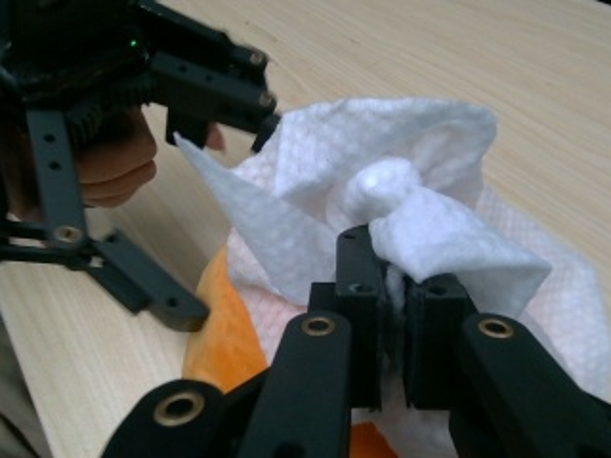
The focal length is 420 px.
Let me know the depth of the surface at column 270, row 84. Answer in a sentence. It's about 36.6 cm away.
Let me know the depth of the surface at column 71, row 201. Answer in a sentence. It's about 13.4 cm away.
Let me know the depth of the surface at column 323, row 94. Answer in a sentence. It's about 35.2 cm away.
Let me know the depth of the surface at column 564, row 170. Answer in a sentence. It's about 27.5 cm away.
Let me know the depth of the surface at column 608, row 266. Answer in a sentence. It's about 22.5 cm away.
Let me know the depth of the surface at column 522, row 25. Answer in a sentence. It's about 40.4 cm away.
